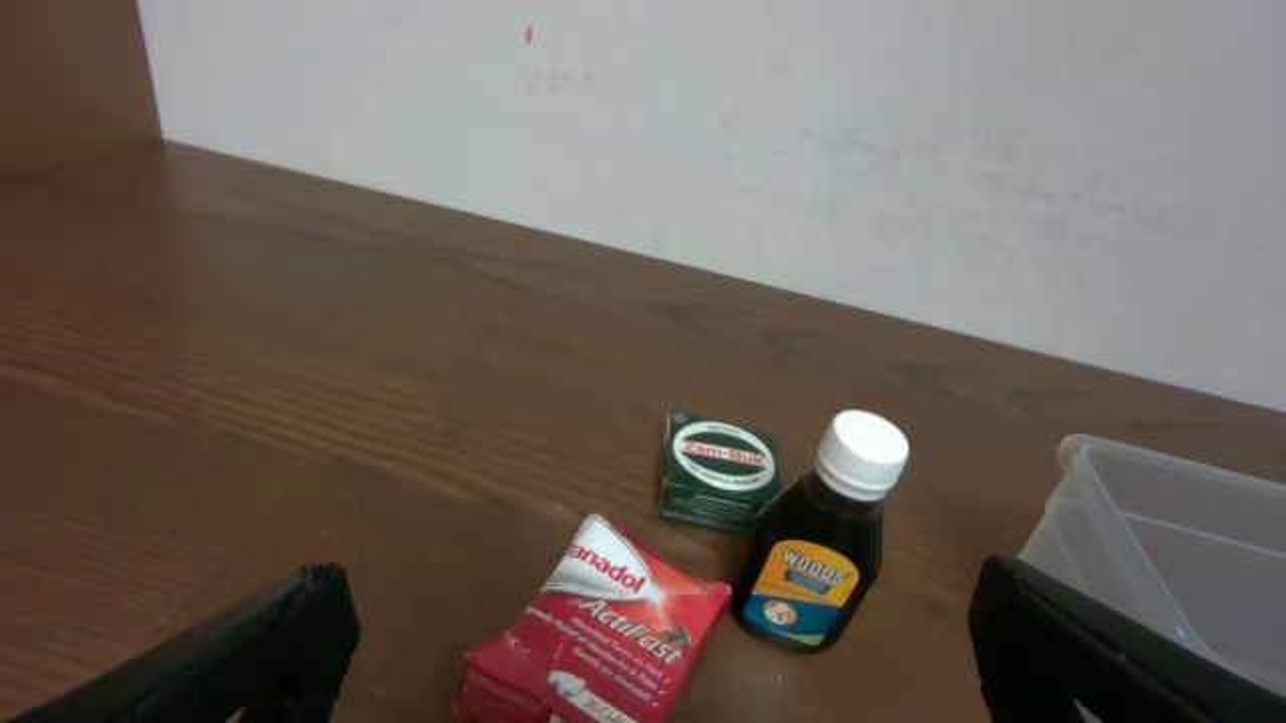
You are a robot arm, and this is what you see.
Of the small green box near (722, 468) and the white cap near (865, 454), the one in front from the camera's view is the white cap.
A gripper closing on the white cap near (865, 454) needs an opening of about 1 inch.
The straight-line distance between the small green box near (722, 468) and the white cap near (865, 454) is 5 inches.
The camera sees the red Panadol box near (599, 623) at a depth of 9 inches.
